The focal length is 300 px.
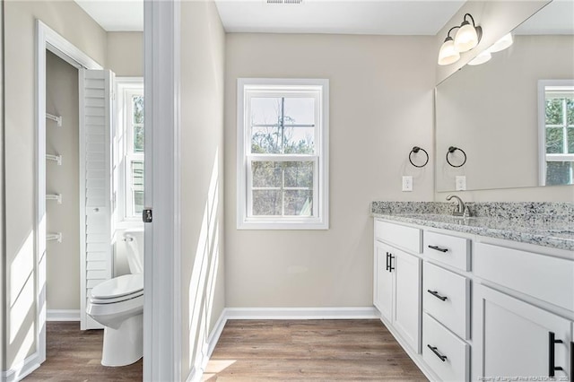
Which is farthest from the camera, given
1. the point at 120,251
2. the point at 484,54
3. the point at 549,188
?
the point at 120,251

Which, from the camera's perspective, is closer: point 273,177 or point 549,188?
point 549,188

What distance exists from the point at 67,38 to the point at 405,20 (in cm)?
252

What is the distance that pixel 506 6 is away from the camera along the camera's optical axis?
6.12 ft

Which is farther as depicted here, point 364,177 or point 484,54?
point 364,177

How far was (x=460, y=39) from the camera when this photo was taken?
2109 mm

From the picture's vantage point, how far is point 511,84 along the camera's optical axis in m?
1.80

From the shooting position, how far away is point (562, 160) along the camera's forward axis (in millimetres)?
1492

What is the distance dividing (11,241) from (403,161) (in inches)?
108

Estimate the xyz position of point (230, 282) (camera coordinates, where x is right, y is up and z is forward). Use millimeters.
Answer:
(-482, -778, 2568)

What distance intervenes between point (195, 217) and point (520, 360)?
153 centimetres

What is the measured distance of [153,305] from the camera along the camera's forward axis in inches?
53.4

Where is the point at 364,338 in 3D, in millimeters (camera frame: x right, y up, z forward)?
(566, -1076, 2215)

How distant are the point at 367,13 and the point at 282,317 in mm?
2516

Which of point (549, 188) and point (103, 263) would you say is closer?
point (549, 188)

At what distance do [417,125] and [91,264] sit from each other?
2855 millimetres

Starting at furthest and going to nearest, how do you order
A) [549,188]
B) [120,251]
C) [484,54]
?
[120,251]
[484,54]
[549,188]

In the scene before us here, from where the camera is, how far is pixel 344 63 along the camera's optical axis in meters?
2.60

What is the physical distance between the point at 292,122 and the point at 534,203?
1.78 m

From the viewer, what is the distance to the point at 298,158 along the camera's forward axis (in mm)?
2643

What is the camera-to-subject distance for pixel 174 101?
137 cm

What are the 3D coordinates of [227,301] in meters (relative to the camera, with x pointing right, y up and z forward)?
(-0.50, -0.93, 2.56)

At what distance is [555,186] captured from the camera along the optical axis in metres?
1.54
